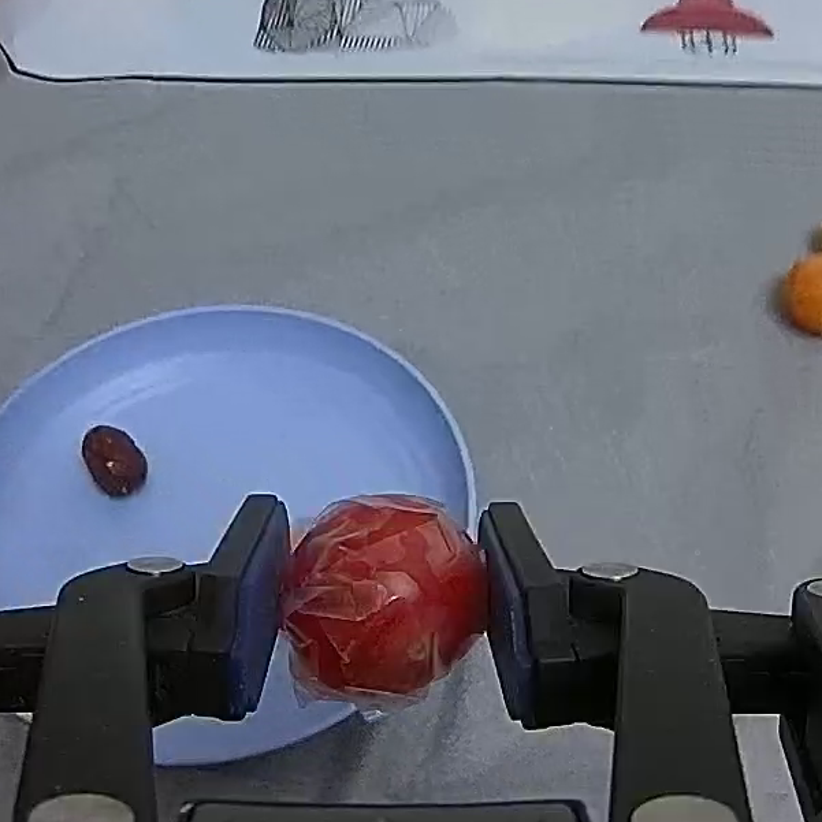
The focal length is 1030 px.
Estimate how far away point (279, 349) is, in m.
0.423
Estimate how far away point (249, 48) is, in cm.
61.6
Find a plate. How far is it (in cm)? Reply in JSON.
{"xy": [238, 402], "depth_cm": 41.3}
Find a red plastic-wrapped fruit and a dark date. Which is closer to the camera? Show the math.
Red plastic-wrapped fruit: at (382, 606), depth: about 11.9 cm
Dark date: at (116, 464), depth: about 38.0 cm
Comparison: 11.9 < 38.0
Closer: red plastic-wrapped fruit
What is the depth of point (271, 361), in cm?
42.3
